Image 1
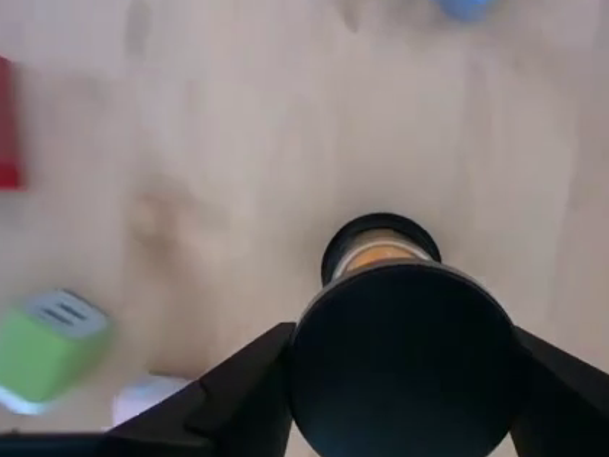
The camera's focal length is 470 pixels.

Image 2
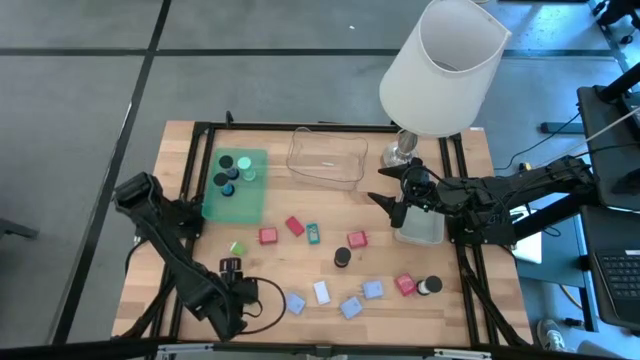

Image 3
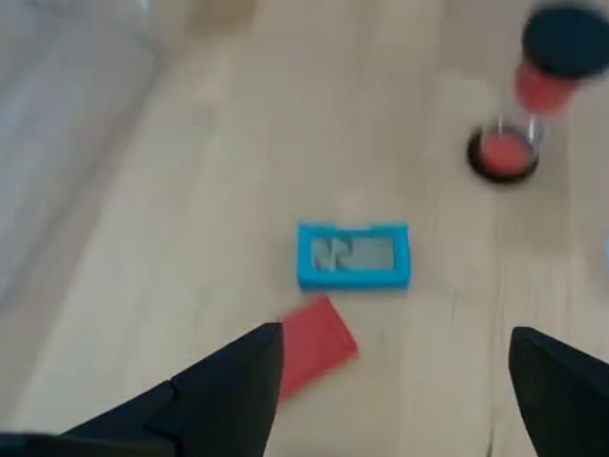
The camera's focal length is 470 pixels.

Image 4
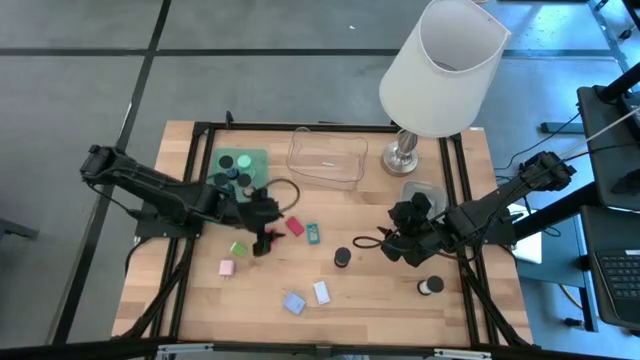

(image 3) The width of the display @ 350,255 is 0.035 m.
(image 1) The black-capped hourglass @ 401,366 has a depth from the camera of 0.090 m.
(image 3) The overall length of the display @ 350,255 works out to 0.062 m.
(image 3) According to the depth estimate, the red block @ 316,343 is 0.238 m from the camera.
